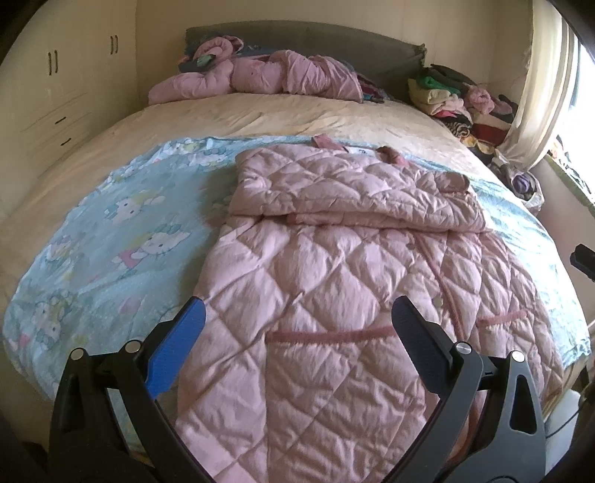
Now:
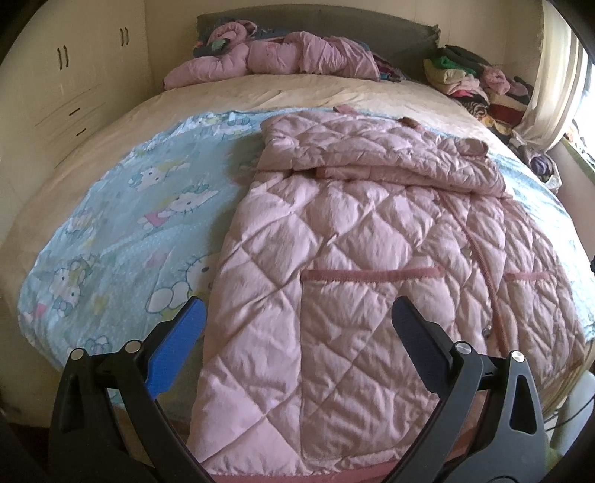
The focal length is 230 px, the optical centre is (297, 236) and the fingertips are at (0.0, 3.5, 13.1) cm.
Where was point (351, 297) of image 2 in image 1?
[313, 360]
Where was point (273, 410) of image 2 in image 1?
[242, 456]
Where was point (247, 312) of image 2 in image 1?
[215, 371]
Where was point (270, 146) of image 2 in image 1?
[242, 189]
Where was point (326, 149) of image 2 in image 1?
[297, 195]
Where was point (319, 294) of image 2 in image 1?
[282, 356]
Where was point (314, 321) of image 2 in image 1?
[278, 381]
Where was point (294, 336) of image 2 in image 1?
[259, 394]
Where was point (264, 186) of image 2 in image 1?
[233, 233]
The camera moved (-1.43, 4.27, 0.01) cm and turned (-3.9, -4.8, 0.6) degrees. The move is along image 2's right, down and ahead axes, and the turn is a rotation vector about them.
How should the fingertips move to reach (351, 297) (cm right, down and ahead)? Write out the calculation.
Match in image 1: (313, 360)
Lens distortion: too large to triangulate
Estimated depth ≈ 17.9 cm
Right of the camera ≈ 4.4 cm
Down from the camera ≈ 4.9 cm
From the fingertips = (right, down, depth) - fingertips = (4.4, 4.9, 17.9) - (0.0, 3.5, 13.1) = (4.4, 1.4, 4.8) cm
Between the fingers? no
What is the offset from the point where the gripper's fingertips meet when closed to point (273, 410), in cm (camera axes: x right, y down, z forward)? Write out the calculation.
Match in image 1: (242, 456)
Lens distortion: too large to triangulate
Estimated depth ≈ 13.2 cm
Right of the camera ≈ -1.8 cm
Down from the camera ≈ 12.8 cm
From the fingertips = (right, down, depth) - fingertips = (-1.8, 12.8, 13.2) - (0.0, 3.5, 13.1) = (-1.8, 9.3, 0.1) cm
Between the fingers? no
